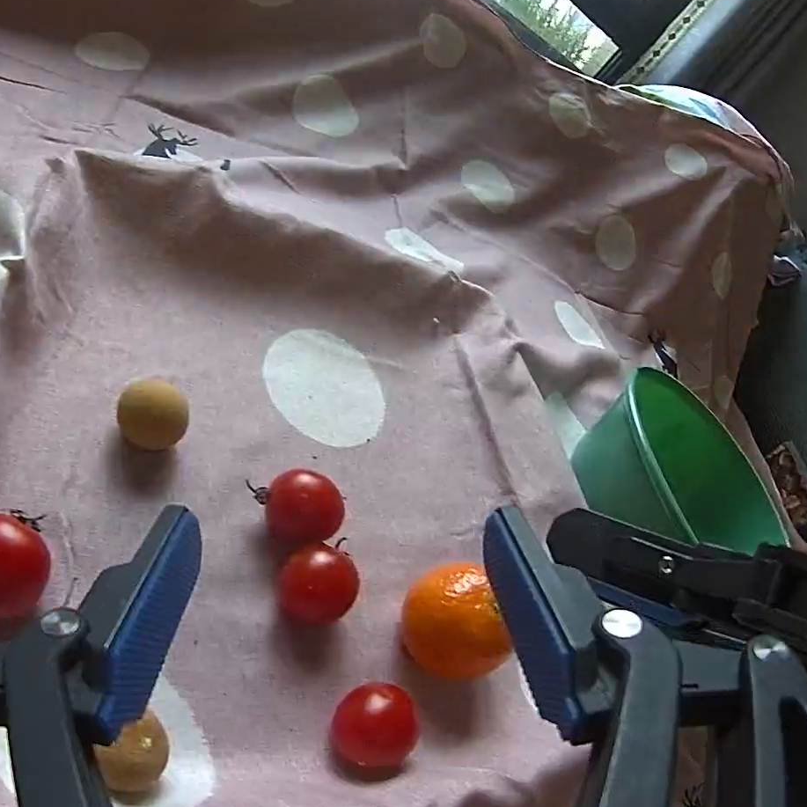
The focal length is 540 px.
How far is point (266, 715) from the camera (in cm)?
14.9
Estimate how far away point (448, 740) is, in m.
0.166
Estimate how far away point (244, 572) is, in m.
0.182
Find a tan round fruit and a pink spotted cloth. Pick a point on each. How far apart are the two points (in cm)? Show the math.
Tan round fruit: pixel (150, 405), depth ≈ 18.1 cm
Pink spotted cloth: pixel (111, 123), depth ≈ 30.8 cm
Difference in the image plane ≈ 20.2 cm
Depth difference = 30.8 - 18.1 = 12.7 cm
Straight-line distance = sqrt(difference in the image plane^2 + depth difference^2) = sqrt(20.2^2 + 12.7^2) = 23.9 cm
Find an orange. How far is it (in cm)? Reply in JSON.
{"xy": [453, 627], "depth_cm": 16.9}
